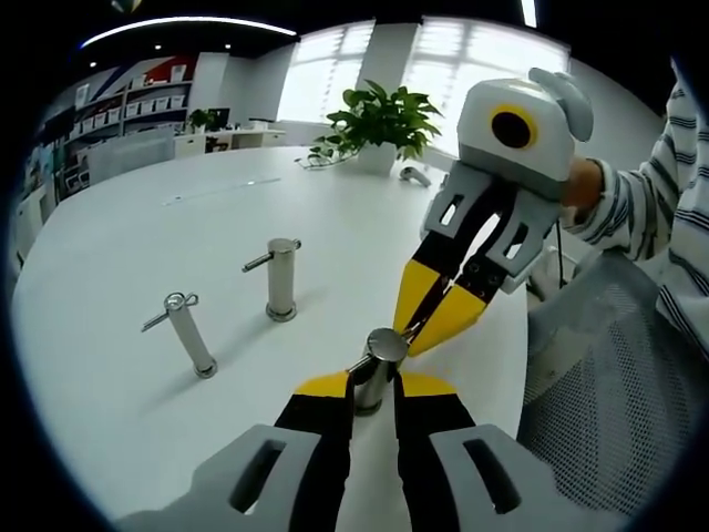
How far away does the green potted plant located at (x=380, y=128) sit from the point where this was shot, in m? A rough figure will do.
0.68 m
